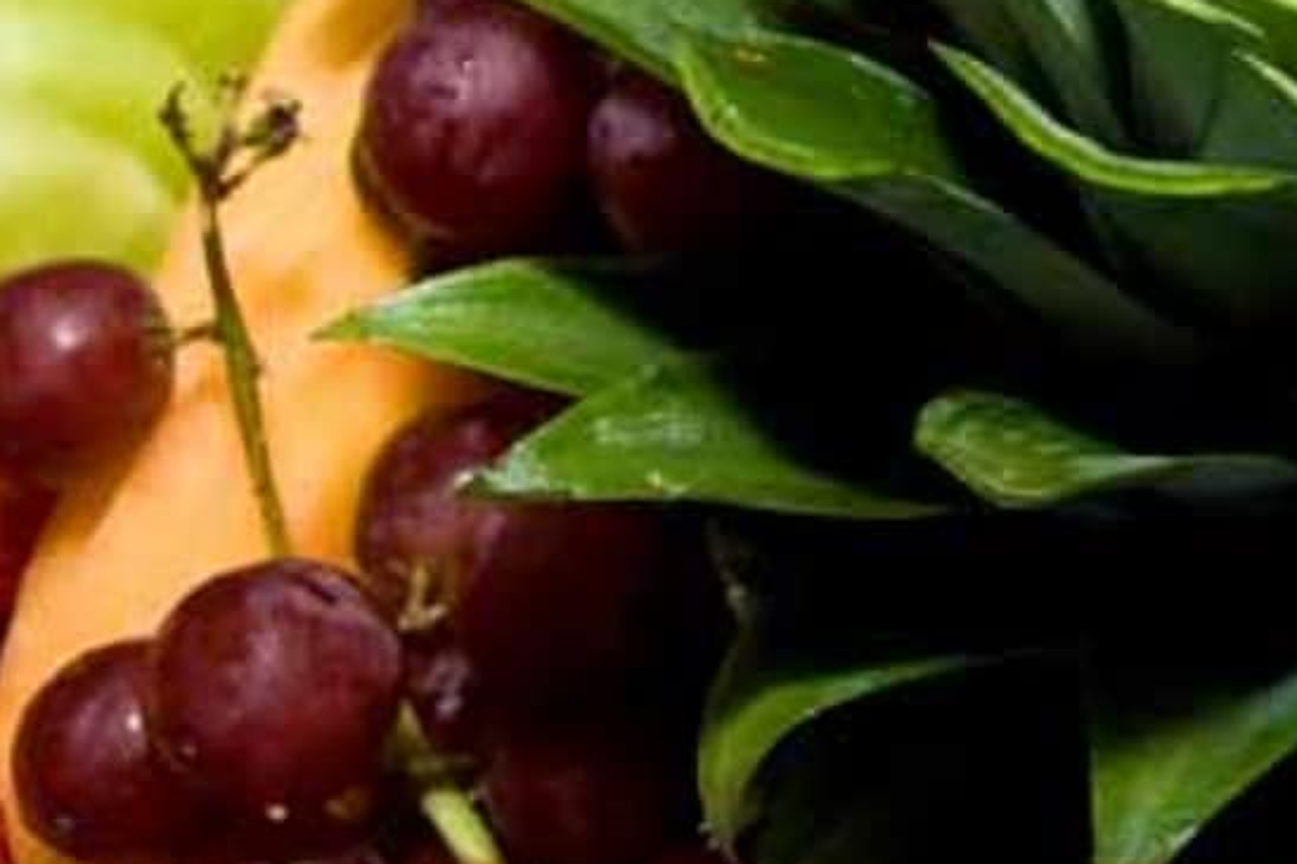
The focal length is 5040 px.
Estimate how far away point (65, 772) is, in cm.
46.4
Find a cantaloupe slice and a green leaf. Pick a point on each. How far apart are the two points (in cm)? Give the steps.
Cantaloupe slice: pixel (204, 505), depth ≈ 50.3 cm
Green leaf: pixel (910, 181), depth ≈ 41.5 cm
Difference in the image plane ≈ 7.7 cm
Depth difference = 50.3 - 41.5 = 8.8 cm
Straight-line distance = √(difference in the image plane² + depth difference²) = √(7.7² + 8.8²) = 11.7 cm
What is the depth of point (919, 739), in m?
0.442
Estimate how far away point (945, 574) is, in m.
0.440
